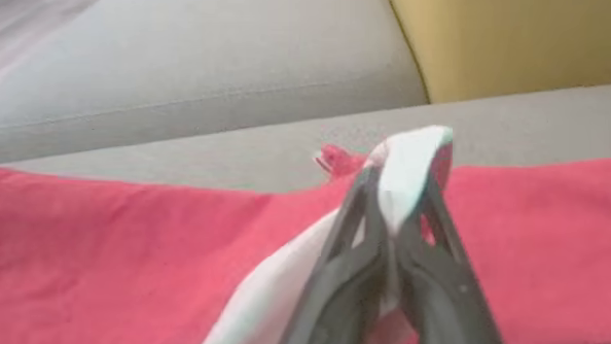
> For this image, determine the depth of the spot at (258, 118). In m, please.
0.589m.
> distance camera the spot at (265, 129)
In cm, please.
44.1cm.
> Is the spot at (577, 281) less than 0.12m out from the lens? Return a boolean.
False
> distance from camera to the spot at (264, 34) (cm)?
66.0cm.
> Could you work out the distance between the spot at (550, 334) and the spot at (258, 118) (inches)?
18.0in.
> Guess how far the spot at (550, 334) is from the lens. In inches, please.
6.7in.
